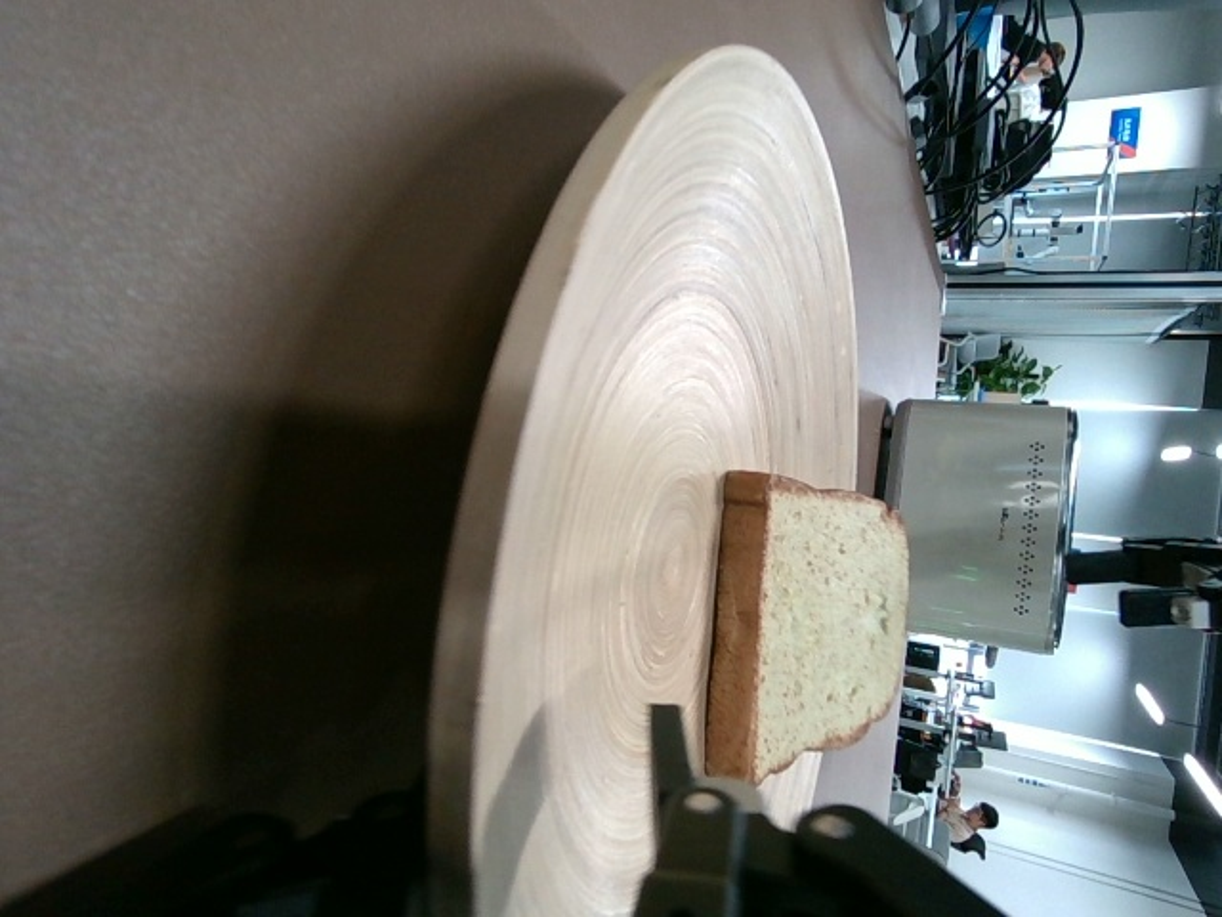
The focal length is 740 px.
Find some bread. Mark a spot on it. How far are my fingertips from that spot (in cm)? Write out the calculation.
Where the fingertips would meet: pixel (570, 746), depth ~ 16.4 cm
Bread: pixel (831, 610), depth ~ 30.6 cm
Ahead = object depth - fingertip depth = 30.6 - 16.4 = 14.2 cm
Right of the fingertips ~ 9.9 cm
Down from the fingertips ~ -0.3 cm
Total distance = sqrt(ahead**2 + right**2 + down**2) = sqrt(14.2**2 + 9.9**2 + (-0.3)**2) = 17.3 cm
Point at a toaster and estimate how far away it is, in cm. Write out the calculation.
Pixel: (984, 526)
Edge pixels: (966, 640), (988, 403)
Span in pixels = sqrt((988 - 966)**2 + (640 - 403)**2) = 238 px
Physical span ~ 23.6 cm
Depth = focal length * physical span / span in pixels = 740 * 23.6 / 238 = 73.4 cm
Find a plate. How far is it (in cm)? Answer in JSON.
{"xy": [671, 383], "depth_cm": 21.9}
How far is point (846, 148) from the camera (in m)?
0.50
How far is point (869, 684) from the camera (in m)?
0.33
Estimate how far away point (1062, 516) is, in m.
0.67
